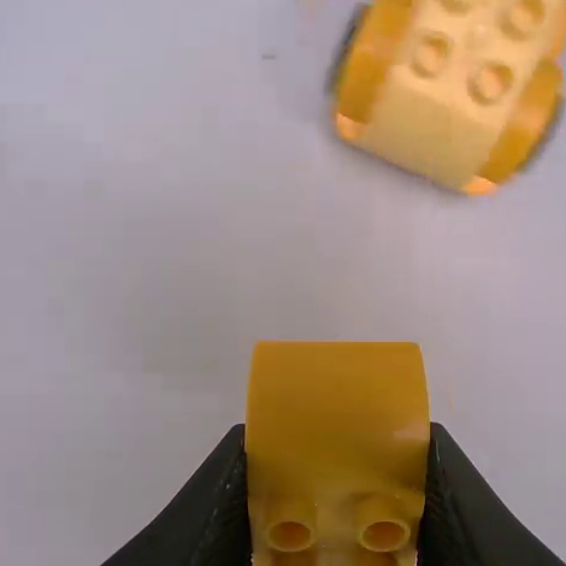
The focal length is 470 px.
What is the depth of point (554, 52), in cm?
11.7
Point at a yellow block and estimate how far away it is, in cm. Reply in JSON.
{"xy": [337, 420], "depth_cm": 8.1}
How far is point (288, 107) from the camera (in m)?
0.150
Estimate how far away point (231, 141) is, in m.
0.153
